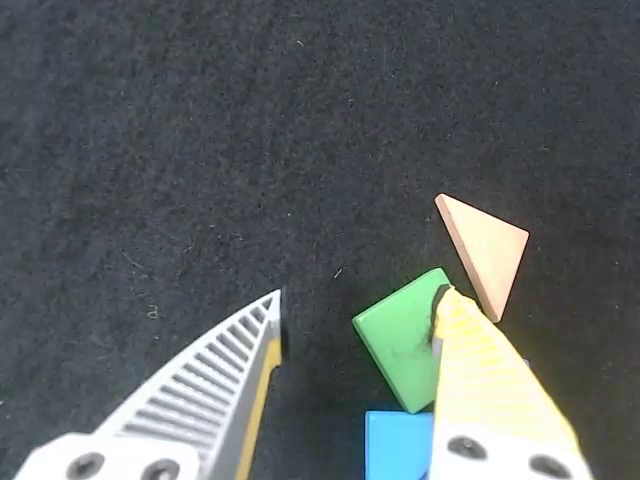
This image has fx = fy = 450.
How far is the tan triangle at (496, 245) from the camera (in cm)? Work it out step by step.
Physical size ≈ 2.7 cm
Opposite edges: (462, 261), (527, 232)
Apparent size = √((527 − 462)² + (261 − 232)²) = 71 px
Distance = focal length × physical size ÷ apparent size = 450 × 2.7 ÷ 71 = 17.1 cm
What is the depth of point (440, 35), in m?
0.183
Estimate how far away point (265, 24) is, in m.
0.178
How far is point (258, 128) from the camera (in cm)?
16.9
